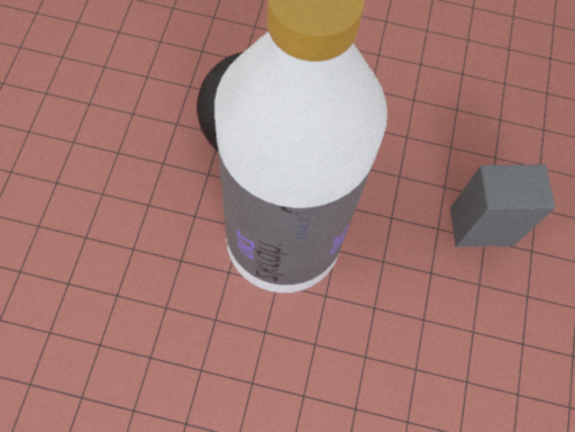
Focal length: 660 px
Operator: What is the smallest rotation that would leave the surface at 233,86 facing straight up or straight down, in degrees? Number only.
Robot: 63
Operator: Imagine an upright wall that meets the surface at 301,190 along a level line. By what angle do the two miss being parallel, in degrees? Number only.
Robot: 1
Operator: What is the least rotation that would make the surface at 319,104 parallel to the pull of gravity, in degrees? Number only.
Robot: 27
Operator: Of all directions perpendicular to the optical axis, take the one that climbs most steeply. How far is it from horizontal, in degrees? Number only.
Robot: 23
